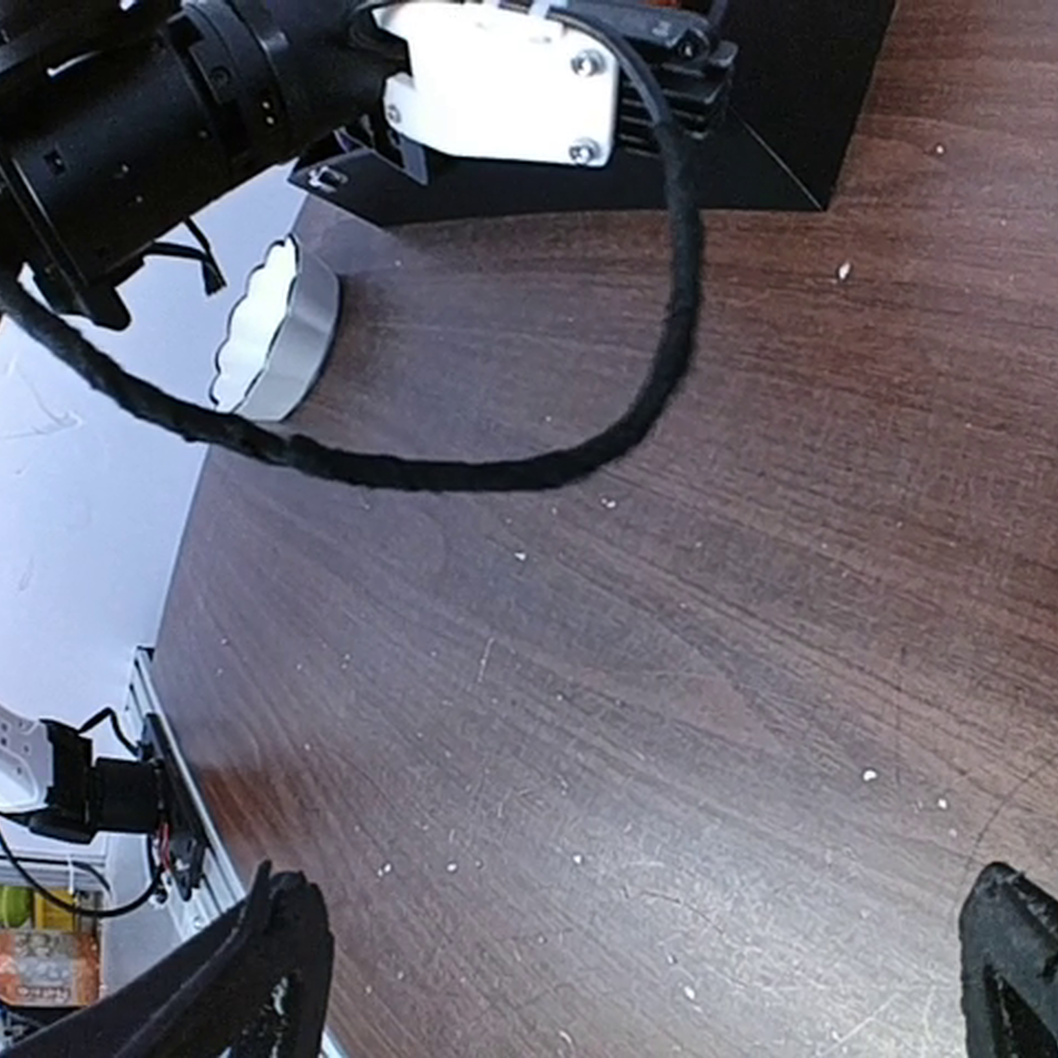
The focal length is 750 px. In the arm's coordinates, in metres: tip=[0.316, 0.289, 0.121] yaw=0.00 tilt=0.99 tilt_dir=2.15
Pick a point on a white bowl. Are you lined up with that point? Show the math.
White bowl: pixel (274, 351)
Going straight down, the gripper lands at: (915, 849)
Offset right in the picture ≈ -0.340 m
Offset up in the picture ≈ 0.277 m
Picture right, in the arm's axes = (cos(yaw), sin(yaw)) = (cos(0.00), sin(0.00)) = (1.000, 0.000)
Picture up, in the arm's axes = (-sin(yaw), cos(yaw)) = (0.000, 1.000)
Move = offset right × picture right + offset up × picture up = -0.340 × (1.000, 0.000) + 0.277 × (0.000, 1.000) = (-0.340, 0.277) m
Target = tip + move = (0.316, 0.289) + (-0.340, 0.277) = (-0.024, 0.566) m
Distance to move = √((-0.340)² + 0.277²) = 0.439 m
Lined up (within 0.02 m)? 0.439 ≥ 0.02, so no
